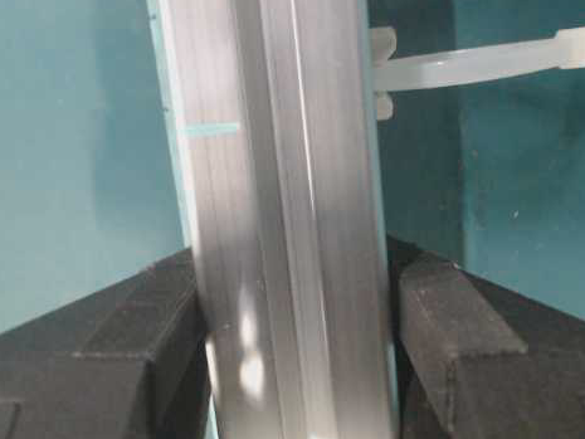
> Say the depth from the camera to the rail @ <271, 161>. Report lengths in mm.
About 117mm.
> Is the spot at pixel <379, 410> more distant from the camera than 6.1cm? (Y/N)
Y
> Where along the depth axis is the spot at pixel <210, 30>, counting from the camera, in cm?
I'd say 11cm.
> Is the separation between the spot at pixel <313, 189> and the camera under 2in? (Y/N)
N
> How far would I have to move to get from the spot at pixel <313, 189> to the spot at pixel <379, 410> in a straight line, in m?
Around 0.03m, point to point.
